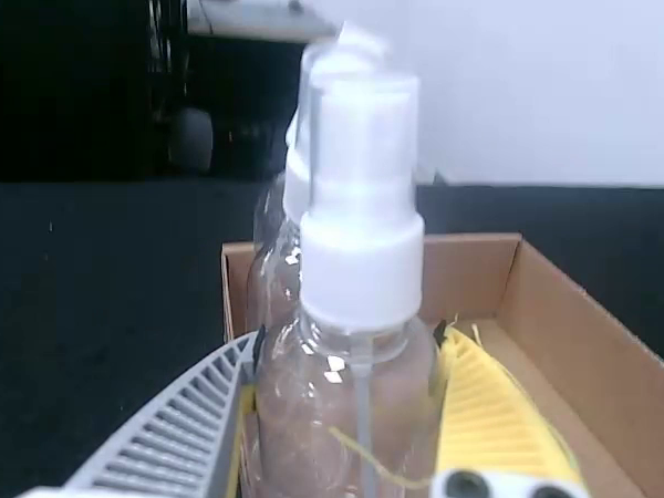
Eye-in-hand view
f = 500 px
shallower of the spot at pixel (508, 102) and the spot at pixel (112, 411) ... the spot at pixel (112, 411)
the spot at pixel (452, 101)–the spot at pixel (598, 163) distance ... 52.4 centimetres
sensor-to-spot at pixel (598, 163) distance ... 91.2 centimetres
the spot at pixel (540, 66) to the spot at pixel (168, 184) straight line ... 89.5 centimetres
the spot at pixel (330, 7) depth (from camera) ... 172.7 centimetres
